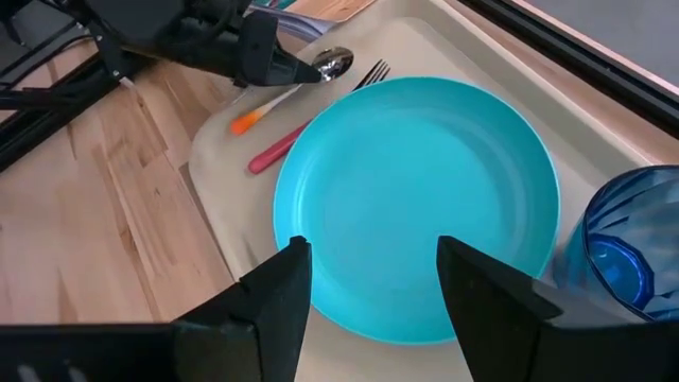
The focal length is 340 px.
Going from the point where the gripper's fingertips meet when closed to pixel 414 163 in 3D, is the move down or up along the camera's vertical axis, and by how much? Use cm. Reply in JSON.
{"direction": "up", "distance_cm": 4.7}

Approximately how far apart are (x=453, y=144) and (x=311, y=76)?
0.176m

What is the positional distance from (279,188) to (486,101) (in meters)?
0.220

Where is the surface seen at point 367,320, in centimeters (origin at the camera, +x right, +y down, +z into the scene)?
(1.9, 11.2, 29.9)

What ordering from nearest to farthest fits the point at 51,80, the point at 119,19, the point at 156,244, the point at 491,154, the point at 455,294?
the point at 455,294, the point at 119,19, the point at 491,154, the point at 156,244, the point at 51,80

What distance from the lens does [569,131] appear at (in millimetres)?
317

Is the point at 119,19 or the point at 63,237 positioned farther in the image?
the point at 63,237

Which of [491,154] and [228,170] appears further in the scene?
[228,170]

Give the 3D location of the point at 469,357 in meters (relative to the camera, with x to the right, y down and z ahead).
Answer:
(0.031, 0.041, 0.084)

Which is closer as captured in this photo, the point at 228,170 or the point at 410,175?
the point at 410,175

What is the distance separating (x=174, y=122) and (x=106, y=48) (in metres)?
0.193

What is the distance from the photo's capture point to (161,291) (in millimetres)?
381

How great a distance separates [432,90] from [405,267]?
182 mm

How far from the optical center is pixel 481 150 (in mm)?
334

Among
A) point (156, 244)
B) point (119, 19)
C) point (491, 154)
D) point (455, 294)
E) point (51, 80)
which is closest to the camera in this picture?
point (455, 294)

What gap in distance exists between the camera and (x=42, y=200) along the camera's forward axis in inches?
19.13

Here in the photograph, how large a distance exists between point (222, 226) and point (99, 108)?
1.104 feet

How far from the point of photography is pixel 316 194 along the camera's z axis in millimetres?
361

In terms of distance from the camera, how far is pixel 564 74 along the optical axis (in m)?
0.349

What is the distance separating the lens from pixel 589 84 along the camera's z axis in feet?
1.108

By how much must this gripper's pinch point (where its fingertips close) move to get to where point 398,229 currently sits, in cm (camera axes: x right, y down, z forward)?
(4.0, 1.7, 22.0)

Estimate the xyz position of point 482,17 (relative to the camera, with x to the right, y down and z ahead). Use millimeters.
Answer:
(163, -209, 407)

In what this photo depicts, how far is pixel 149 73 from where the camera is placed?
532 millimetres

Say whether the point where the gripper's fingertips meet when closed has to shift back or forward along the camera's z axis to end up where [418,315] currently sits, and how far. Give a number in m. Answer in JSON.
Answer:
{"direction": "forward", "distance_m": 0.184}

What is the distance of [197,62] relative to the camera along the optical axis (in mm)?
325

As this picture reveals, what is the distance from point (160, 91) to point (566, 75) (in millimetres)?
527

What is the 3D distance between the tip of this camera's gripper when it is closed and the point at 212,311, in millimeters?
59
